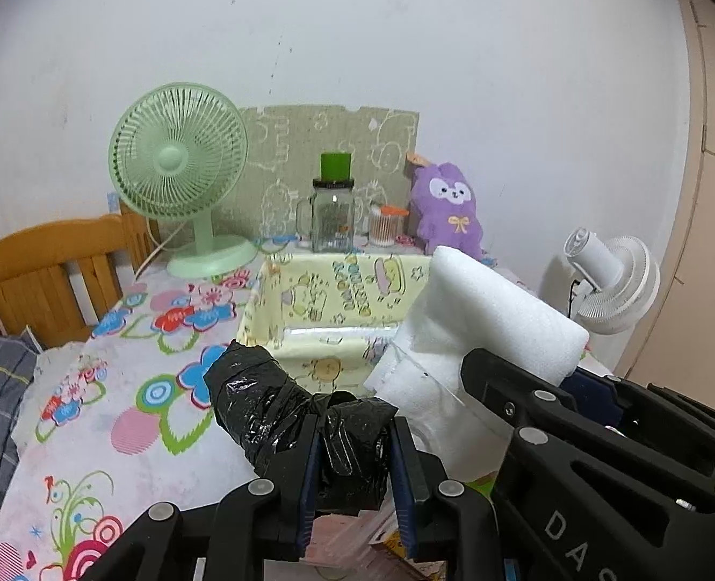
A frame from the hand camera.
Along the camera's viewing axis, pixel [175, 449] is 22.7 cm out.
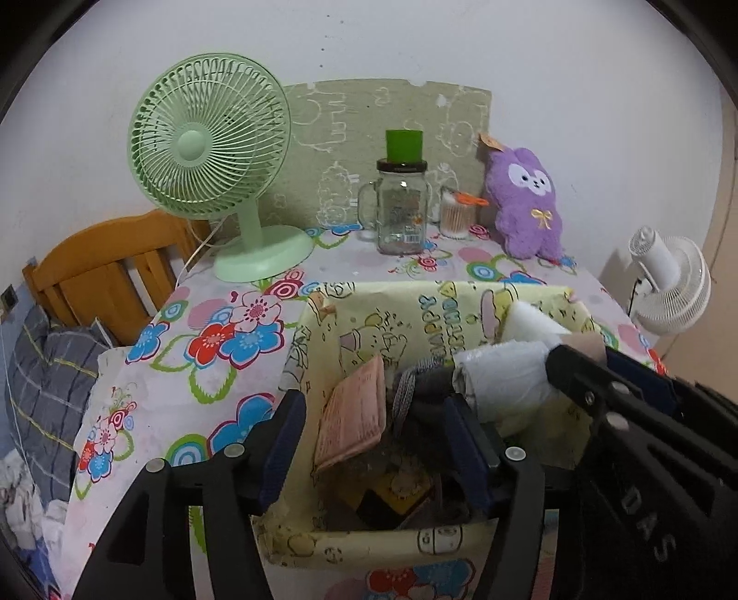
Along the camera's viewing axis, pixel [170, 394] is 22.8 cm out.
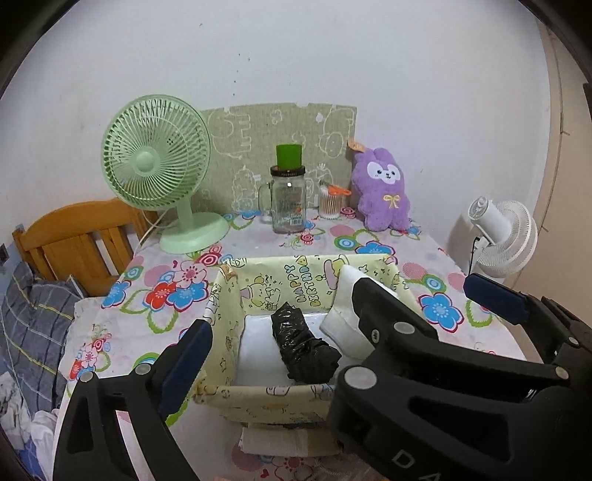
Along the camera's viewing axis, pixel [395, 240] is 47.4 cm out.
